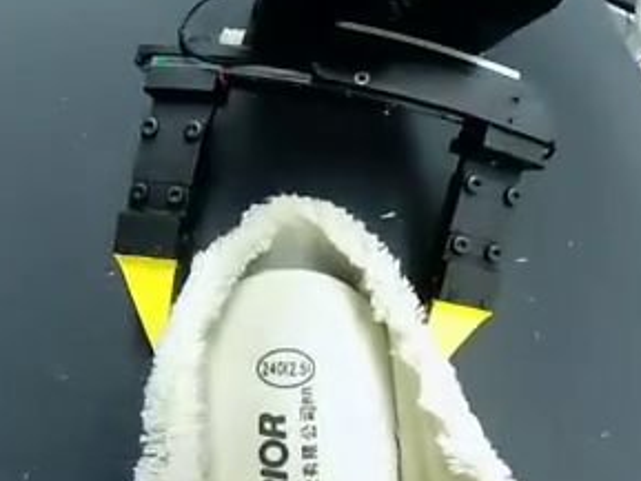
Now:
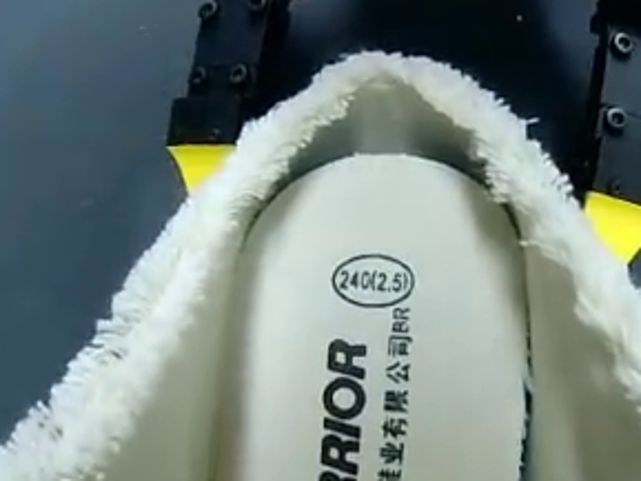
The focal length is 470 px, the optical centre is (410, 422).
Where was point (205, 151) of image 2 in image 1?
[148, 262]
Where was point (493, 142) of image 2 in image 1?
[377, 279]
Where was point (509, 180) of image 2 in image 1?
[385, 307]
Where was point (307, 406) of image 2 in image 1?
[248, 462]
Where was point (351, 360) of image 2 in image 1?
[275, 426]
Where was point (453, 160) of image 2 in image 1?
[343, 278]
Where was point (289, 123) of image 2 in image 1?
[231, 257]
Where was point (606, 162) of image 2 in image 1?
[450, 278]
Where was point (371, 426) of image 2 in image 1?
[294, 471]
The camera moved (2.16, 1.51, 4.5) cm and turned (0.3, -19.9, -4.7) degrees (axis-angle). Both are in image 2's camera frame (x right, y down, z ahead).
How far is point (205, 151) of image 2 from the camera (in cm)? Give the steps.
Match in image 1: (148, 262)
Lens distortion: too large to triangulate
Estimated depth ≈ 9.2 cm
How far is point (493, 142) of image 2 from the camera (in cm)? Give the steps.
Match in image 1: (377, 279)
Lens distortion: too large to triangulate
Estimated depth ≈ 7.5 cm
